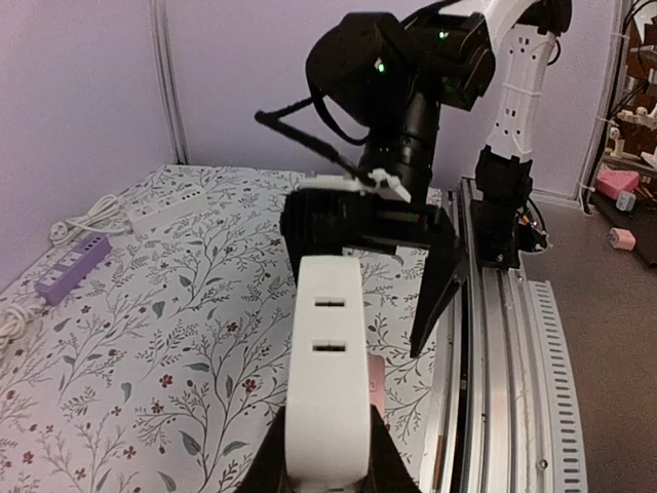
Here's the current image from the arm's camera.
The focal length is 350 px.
How far does the camera sit from the surface at (53, 394)?
[1] 105 mm
[2] 150 mm
[3] 304 mm
[4] 214 mm
=> [3]
With the surface at (447, 17) as zero, what's the depth of the surface at (580, 361)?
[1] 42 mm
[2] 77 mm
=> [2]
Quick one: depth of the surface at (325, 232)?
[1] 246 mm
[2] 169 mm
[3] 521 mm
[4] 358 mm
=> [2]
Which of these two is further from the camera: the surface at (163, 120), the surface at (177, 295)?
[1] the surface at (163, 120)
[2] the surface at (177, 295)
=> [1]
Between the surface at (325, 232) and the surface at (177, 295), what's the distance?
[1] 244 mm
[2] 781 mm
[3] 360 mm
[4] 530 mm
=> [3]
The surface at (275, 34) — depth?
[1] 669 mm
[2] 1185 mm
=> [1]
